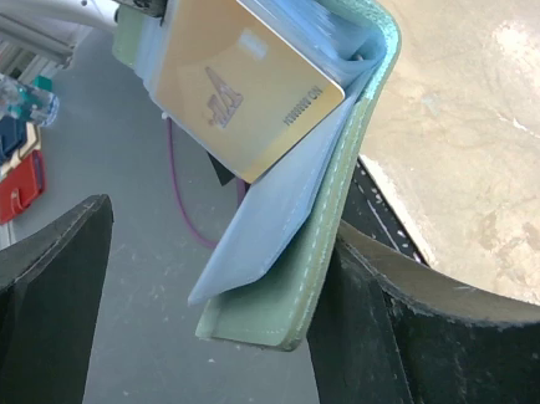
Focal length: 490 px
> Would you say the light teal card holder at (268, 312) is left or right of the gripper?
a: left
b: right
b
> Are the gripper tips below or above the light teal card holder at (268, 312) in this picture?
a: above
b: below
a
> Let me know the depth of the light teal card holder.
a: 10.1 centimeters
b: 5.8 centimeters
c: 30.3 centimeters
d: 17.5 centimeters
a
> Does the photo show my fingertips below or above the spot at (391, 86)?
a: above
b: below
b
